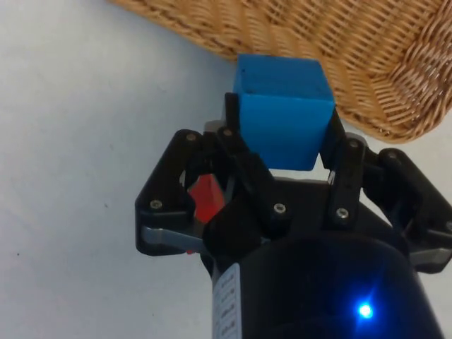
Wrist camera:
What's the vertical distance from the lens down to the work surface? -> approx. 13.6 inches
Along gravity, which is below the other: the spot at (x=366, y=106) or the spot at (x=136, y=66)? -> the spot at (x=136, y=66)
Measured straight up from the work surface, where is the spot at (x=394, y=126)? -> approx. 2.5 inches
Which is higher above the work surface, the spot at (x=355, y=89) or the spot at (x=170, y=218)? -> the spot at (x=170, y=218)
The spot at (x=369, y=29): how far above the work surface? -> approx. 0.6 inches
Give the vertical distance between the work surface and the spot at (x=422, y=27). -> approx. 0.6 inches
